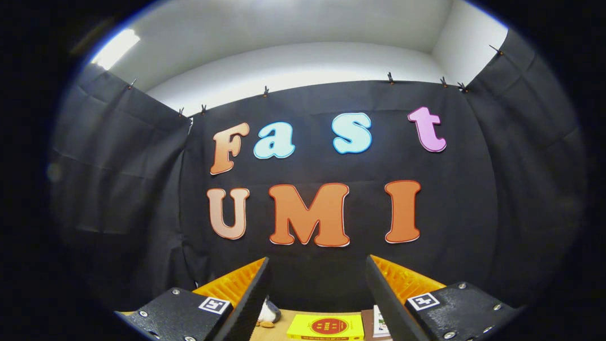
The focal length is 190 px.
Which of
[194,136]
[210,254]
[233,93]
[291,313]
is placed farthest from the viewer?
[233,93]

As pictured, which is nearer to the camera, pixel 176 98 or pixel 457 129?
pixel 457 129

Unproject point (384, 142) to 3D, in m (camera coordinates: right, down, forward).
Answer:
(0.369, -0.152, 0.788)

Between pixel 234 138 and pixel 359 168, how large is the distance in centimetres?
76.7

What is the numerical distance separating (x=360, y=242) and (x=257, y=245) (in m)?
0.48

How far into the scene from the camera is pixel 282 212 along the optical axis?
2.660 feet

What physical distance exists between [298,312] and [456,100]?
4.993ft

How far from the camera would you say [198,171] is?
1.10 metres

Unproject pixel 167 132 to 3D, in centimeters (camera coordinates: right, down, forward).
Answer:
(-103.6, -35.1, 111.4)

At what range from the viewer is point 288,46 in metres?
1.67

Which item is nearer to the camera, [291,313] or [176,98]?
[291,313]

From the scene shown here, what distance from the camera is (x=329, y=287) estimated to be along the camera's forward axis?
0.63 m

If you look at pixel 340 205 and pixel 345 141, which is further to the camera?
pixel 345 141

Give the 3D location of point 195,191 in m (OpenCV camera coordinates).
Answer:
(-0.699, 0.144, 1.051)

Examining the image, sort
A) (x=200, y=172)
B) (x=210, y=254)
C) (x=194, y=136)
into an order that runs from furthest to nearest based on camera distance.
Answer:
(x=194, y=136), (x=200, y=172), (x=210, y=254)

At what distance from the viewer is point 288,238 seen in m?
0.76

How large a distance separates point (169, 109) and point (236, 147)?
0.82 metres

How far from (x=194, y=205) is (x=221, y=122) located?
2.172ft

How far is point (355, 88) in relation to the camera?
3.129 ft

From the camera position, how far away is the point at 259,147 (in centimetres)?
98.8

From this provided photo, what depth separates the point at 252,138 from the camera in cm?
103.4

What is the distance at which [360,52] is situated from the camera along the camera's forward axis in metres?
1.42

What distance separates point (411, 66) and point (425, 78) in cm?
22.3
